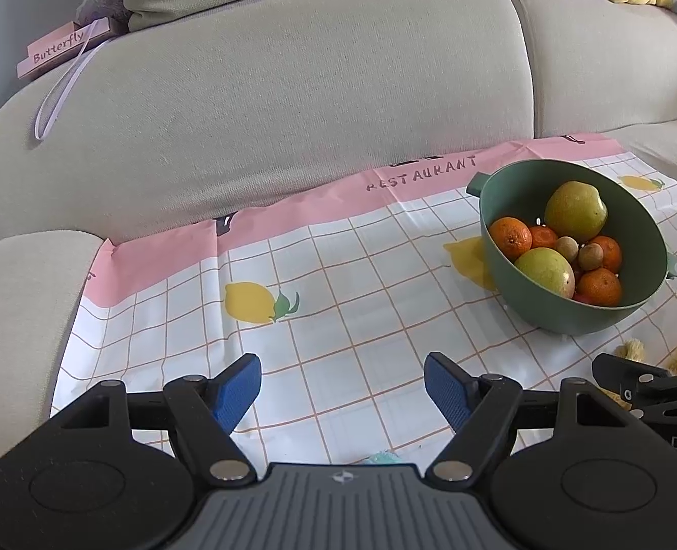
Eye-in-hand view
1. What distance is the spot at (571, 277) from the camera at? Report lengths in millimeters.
around 289 millimeters
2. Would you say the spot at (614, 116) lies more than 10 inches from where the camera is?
yep
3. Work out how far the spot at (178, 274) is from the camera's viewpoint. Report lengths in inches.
around 16.7 inches
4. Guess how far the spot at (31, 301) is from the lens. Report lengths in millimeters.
around 371 millimeters
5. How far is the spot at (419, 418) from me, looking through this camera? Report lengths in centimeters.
around 28.2 centimeters
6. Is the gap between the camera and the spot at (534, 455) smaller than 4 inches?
yep
